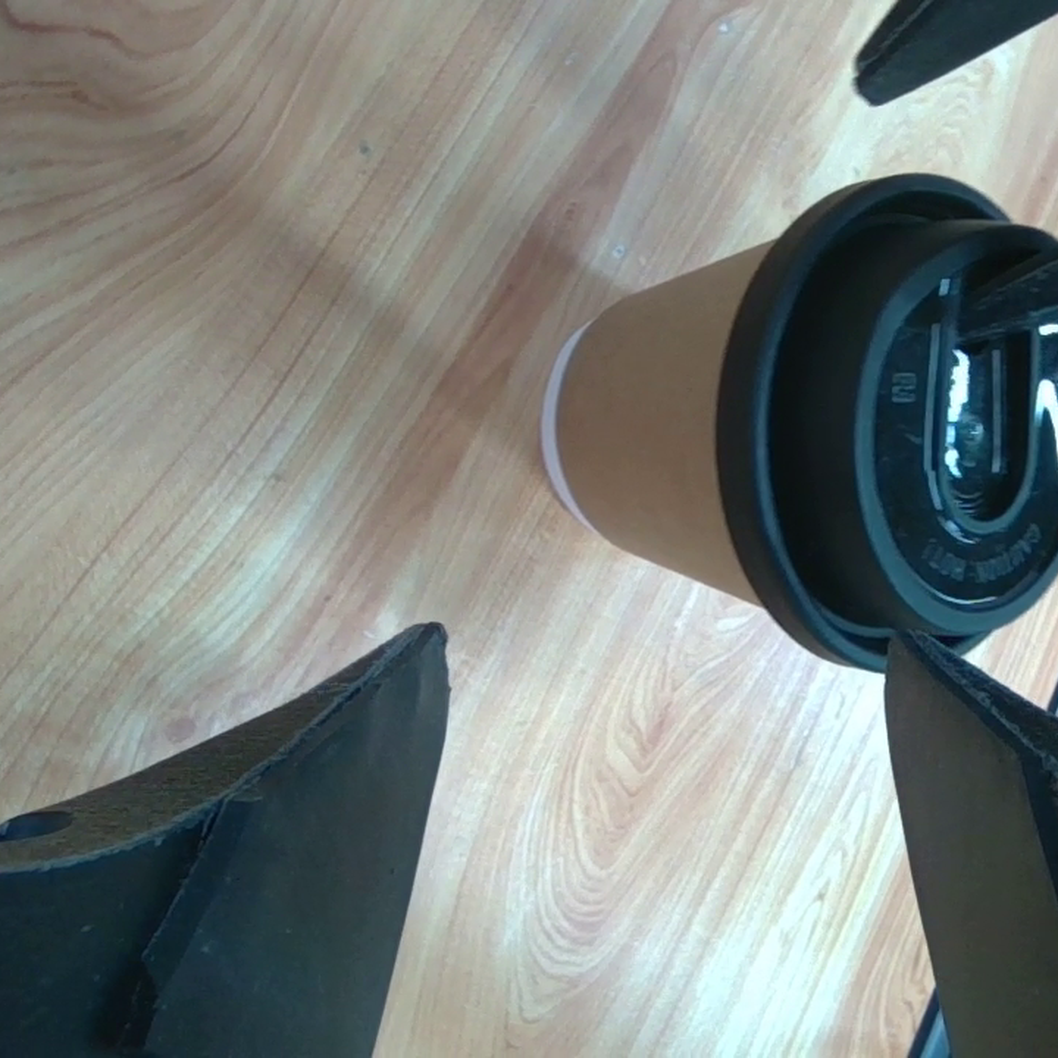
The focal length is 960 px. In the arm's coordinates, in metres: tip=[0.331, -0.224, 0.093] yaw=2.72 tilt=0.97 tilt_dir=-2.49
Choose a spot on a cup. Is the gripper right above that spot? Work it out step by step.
Cup: at (667, 431)
Where the gripper would land: (453, 599)
Gap right in the image ≈ 0.016 m
Gap up in the image ≈ 0.037 m
Image right, in the arm's axes = (cos(yaw), sin(yaw)) = (cos(2.72), sin(2.72)) = (-0.912, 0.409)
Image up, in the arm's axes = (-sin(yaw), cos(yaw)) = (-0.409, -0.912)
Move = gap right · image right + gap up · image up = 0.016 · (-0.912, 0.409) + 0.037 · (-0.409, -0.912) = (-0.030, -0.027) m
New position = tip + move = (0.331, -0.224) + (-0.030, -0.027) = (0.301, -0.251) m
Length of the move = √((-0.030)² + (-0.027)²) = 0.040 m
Lined up (within 0.02 m)? 0.040 ≥ 0.02, so no
